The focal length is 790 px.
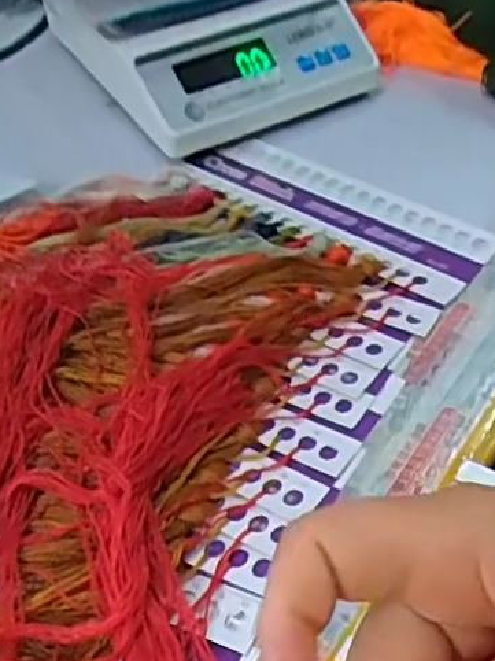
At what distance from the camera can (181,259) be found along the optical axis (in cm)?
51.4

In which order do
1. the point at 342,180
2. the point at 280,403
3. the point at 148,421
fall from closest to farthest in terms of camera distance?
the point at 148,421 → the point at 280,403 → the point at 342,180

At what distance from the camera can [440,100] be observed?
651mm

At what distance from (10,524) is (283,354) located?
0.177 meters

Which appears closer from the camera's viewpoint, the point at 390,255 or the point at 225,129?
the point at 390,255

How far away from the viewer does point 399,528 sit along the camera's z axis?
0.581 ft

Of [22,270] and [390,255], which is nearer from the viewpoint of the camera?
[22,270]

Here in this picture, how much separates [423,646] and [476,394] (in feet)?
0.954

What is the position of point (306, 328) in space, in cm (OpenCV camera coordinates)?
(3.6, 0.0, 47.6)

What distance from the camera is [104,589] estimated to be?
35.3cm

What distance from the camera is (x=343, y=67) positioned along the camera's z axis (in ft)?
2.132

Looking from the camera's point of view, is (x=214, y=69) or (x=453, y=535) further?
(x=214, y=69)

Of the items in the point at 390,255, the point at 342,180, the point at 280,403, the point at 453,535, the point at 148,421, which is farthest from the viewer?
the point at 342,180

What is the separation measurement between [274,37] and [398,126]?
115 millimetres

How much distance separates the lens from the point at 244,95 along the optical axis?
63.2 centimetres

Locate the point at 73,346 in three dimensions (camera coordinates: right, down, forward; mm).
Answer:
(-94, 11, 449)

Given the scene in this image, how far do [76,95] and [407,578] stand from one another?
632 mm

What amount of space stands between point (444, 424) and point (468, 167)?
273mm

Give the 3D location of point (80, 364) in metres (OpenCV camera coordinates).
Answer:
(-0.090, 0.020, 0.444)

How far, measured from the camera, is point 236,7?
26.11 inches

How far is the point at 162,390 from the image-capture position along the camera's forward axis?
0.410m

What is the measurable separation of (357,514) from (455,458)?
0.253 meters

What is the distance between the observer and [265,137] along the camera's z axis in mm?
638
